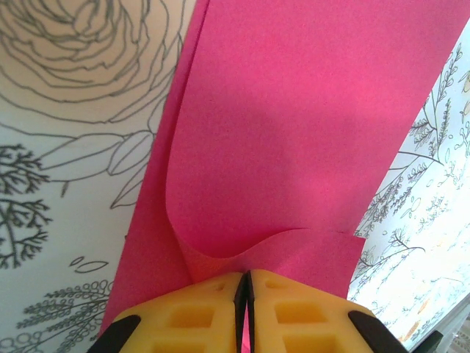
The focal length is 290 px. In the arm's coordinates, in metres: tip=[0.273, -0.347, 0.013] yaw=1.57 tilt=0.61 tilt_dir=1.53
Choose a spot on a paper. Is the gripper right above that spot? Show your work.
Paper: at (294, 132)
Spot straight below the gripper: (242, 281)
Gap right in the picture ≈ 0.018 m
Gap up in the picture ≈ 0.048 m
Picture right, in the arm's axes = (cos(yaw), sin(yaw)) = (cos(1.57), sin(1.57)) = (0.001, 1.000)
Picture up, in the arm's axes = (-sin(yaw), cos(yaw)) = (-1.000, 0.001)
Move = gap right × picture right + gap up × picture up = 0.018 × (0.001, 1.000) + 0.048 × (-1.000, 0.001) = (-0.048, 0.018) m
Goal = tip + move = (0.273, -0.347) + (-0.048, 0.018) = (0.225, -0.329) m
Distance to move = √((-0.048)² + 0.018²) = 0.051 m
Lined up (within 0.02 m)? 0.051 ≥ 0.02, so no
